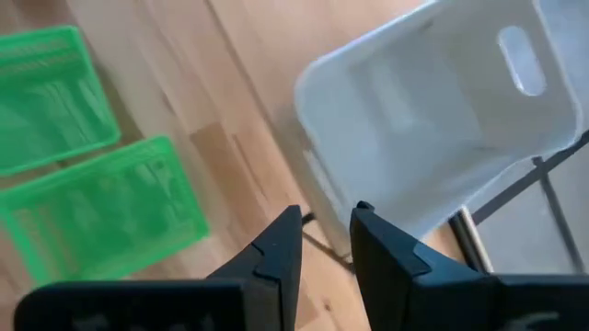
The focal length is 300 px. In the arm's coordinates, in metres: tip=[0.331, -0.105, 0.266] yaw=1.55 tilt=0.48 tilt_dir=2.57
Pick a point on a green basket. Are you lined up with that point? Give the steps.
Green basket: pixel (58, 123)
Going straight down, the gripper lands at: (249, 189)
Gap right in the picture ≈ -0.204 m
Gap up in the picture ≈ 0.070 m
Picture right, in the arm's axes = (cos(yaw), sin(yaw)) = (cos(1.55), sin(1.55)) = (0.021, 1.000)
Picture up, in the arm's axes = (-sin(yaw), cos(yaw)) = (-1.000, 0.021)
Move = gap right × picture right + gap up × picture up = -0.204 × (0.021, 1.000) + 0.070 × (-1.000, 0.021) = (-0.074, -0.203) m
Goal = tip + move = (0.331, -0.105) + (-0.074, -0.203) = (0.257, -0.308) m
Length of the move = √((-0.074)² + (-0.203)²) = 0.216 m
Lined up (within 0.02 m)? 0.216 ≥ 0.02, so no
